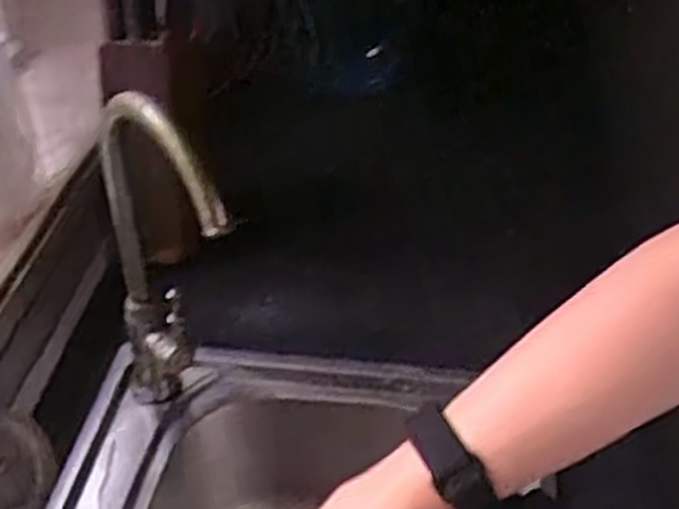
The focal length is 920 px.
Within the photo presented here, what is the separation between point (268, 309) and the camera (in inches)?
35.55

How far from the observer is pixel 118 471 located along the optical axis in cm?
73.1

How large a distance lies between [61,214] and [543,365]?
1.703 feet

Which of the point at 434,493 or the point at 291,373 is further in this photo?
the point at 291,373

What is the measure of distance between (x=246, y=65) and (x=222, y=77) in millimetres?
48

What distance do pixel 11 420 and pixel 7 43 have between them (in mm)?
645

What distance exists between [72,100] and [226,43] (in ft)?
0.577

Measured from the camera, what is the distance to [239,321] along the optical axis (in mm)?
889

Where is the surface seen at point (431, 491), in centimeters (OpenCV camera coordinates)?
(4.6, 11.9, 46.4)

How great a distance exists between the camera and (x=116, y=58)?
84.3 cm

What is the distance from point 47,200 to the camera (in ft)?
2.843

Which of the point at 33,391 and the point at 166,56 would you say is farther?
the point at 166,56

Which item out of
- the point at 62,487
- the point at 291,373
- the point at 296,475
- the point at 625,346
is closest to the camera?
the point at 625,346

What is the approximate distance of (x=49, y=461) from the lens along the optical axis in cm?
72.2

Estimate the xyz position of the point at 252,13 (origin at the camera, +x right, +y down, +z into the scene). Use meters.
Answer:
(-0.095, -0.262, 0.998)

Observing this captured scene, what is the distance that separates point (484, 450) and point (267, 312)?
46.5 centimetres

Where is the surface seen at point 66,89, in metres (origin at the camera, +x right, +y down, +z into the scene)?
(-0.291, -0.177, 0.977)

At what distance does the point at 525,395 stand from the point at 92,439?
1.379 ft

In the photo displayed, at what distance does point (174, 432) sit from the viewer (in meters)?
0.770

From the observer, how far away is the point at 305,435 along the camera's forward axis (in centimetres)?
95.9

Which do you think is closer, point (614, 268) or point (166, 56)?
point (614, 268)

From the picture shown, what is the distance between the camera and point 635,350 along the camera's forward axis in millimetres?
448

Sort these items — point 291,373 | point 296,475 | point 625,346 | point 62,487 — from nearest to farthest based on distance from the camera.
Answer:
point 625,346, point 62,487, point 291,373, point 296,475
